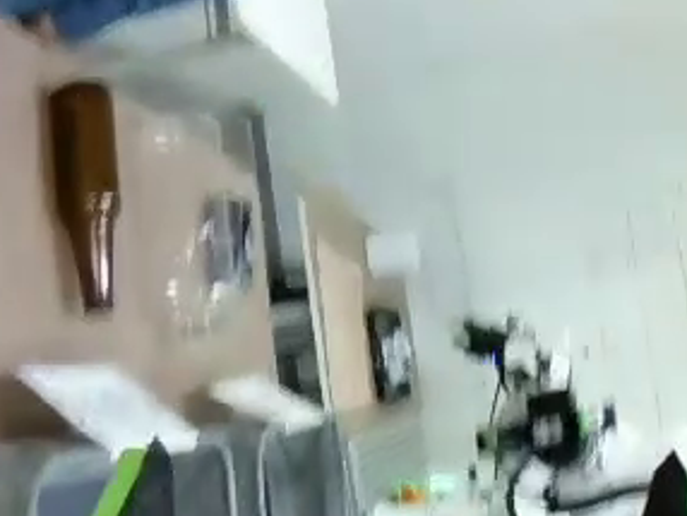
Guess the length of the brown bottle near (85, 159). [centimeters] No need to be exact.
19 cm
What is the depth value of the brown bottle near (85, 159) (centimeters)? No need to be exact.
70 cm
